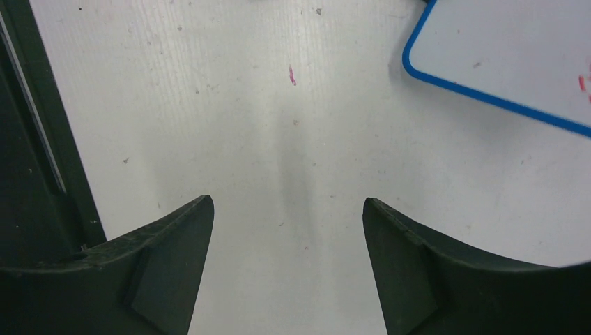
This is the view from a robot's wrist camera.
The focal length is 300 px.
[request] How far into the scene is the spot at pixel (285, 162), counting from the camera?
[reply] 28.4cm
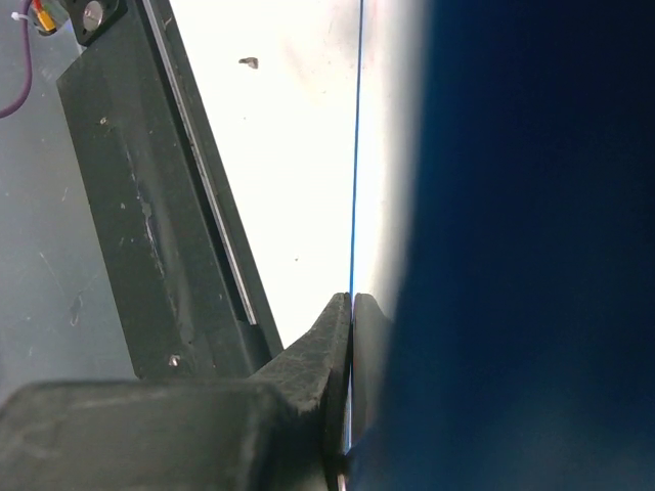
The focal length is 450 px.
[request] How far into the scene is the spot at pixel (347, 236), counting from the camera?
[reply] 31.1cm
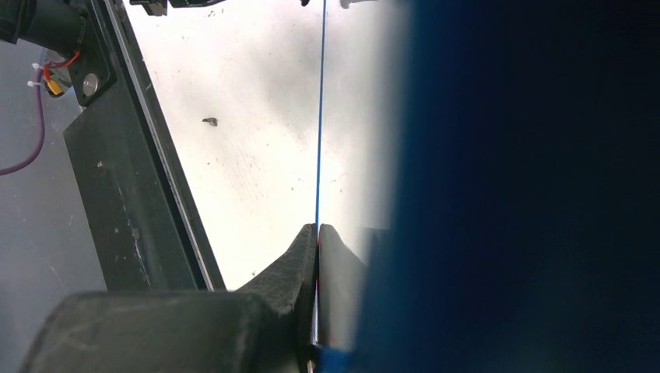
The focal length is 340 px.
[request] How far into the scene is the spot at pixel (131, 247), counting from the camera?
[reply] 39.1cm
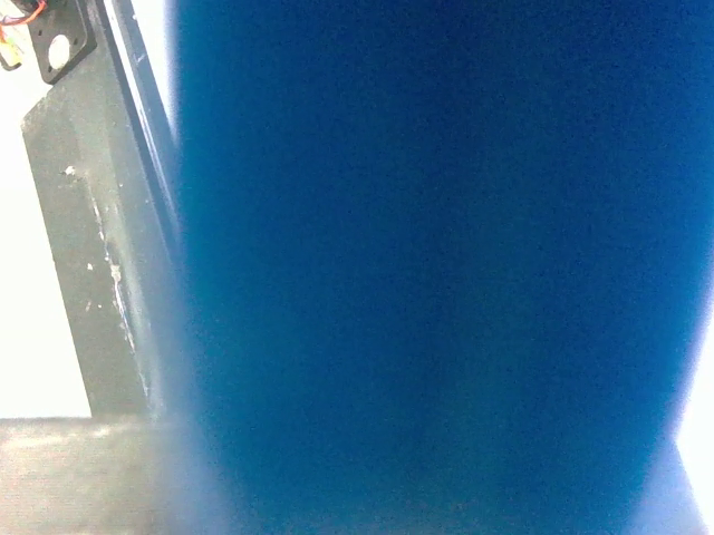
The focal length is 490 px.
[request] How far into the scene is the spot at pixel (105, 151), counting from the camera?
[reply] 38.6cm
